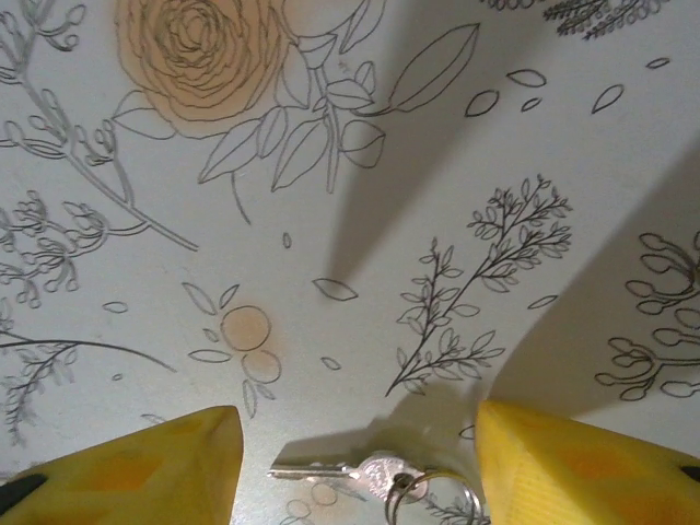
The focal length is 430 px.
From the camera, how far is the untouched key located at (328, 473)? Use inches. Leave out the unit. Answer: 4.1
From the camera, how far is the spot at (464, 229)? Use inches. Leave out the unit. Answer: 3.3
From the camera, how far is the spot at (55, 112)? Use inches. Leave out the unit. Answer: 3.9
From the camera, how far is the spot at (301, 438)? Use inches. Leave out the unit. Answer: 4.1
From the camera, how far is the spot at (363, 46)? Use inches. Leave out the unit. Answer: 3.2
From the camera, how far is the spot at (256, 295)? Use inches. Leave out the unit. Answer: 3.9
